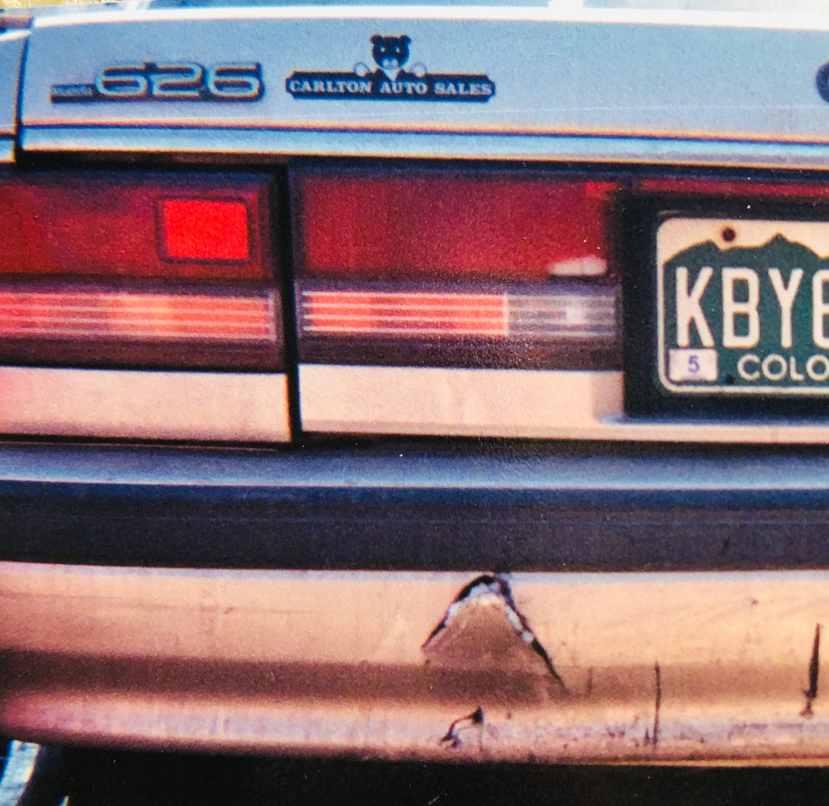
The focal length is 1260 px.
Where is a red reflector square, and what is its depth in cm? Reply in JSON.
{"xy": [205, 230], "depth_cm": 106.5}
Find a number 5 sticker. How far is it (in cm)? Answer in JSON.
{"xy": [692, 365], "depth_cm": 107.1}
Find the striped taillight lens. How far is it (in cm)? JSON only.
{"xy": [455, 268], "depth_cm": 105.6}
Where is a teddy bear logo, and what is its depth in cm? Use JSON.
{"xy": [390, 79], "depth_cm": 103.6}
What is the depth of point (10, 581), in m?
1.079
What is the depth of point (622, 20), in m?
1.053
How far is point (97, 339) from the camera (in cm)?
108.6
